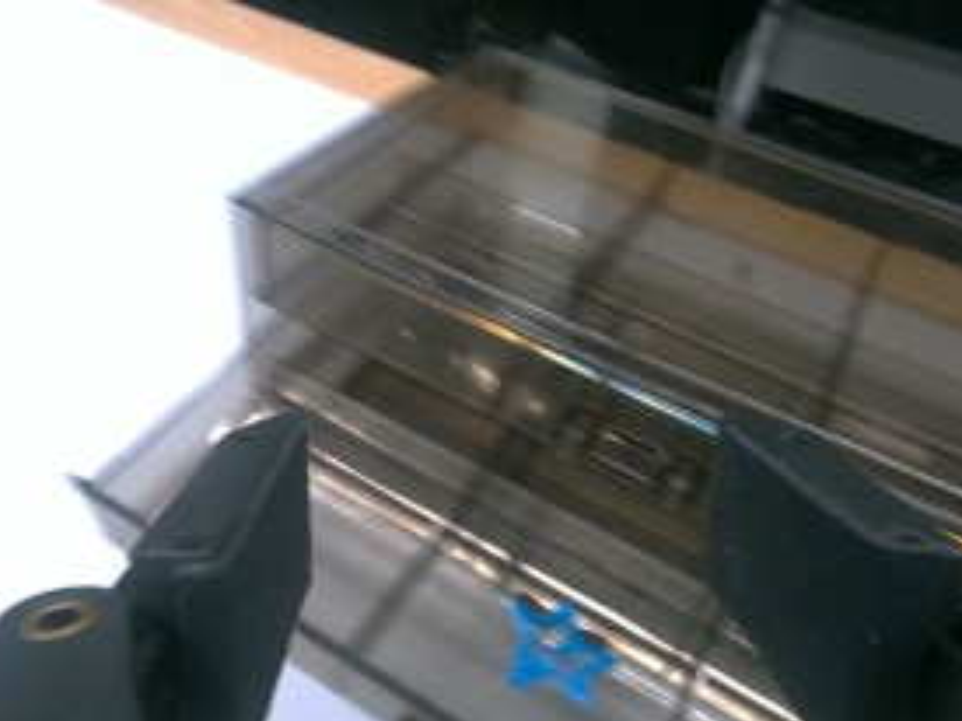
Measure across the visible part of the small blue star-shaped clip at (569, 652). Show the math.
True span ≈ 2.7 cm
Opposite edges: (520, 640), (615, 664)
Apparent span = √((615 - 520)² + (664 - 640)²) = 98 px
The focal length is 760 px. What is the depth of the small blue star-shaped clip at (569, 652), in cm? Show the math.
Distance from the camera = focal length × true span / apparent span = 760 × 2.7 / 98 = 20.9 cm
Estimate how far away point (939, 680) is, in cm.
7.0
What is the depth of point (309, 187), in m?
0.204
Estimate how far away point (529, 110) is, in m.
0.257
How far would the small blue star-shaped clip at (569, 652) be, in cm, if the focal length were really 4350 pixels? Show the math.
Distance from the camera = focal length × true span / apparent span = 4350 × 2.7 / 98 = 119.8 cm
